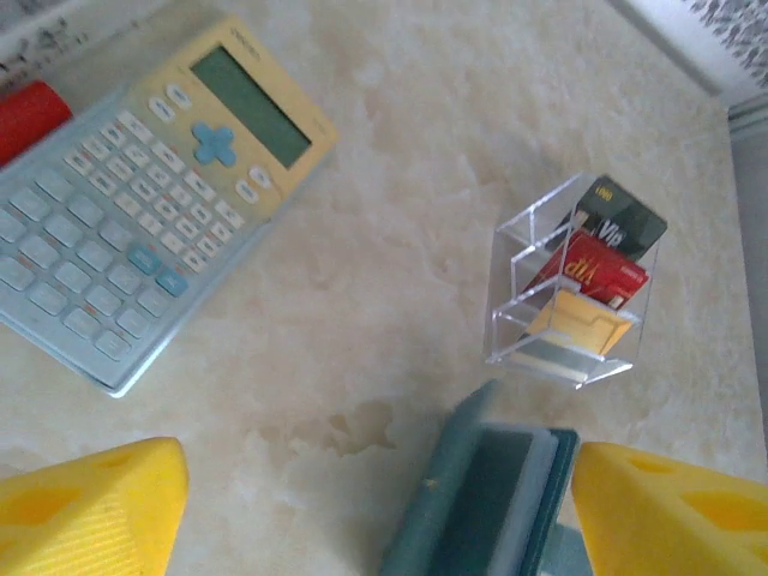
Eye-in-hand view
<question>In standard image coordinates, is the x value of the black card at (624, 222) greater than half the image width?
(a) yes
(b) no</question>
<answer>(a) yes</answer>
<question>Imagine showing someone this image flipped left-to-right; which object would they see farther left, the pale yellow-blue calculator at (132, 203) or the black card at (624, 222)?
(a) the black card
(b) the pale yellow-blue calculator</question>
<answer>(a) the black card</answer>
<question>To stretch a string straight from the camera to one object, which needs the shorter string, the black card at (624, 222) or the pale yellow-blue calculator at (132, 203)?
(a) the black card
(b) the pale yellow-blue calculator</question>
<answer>(b) the pale yellow-blue calculator</answer>
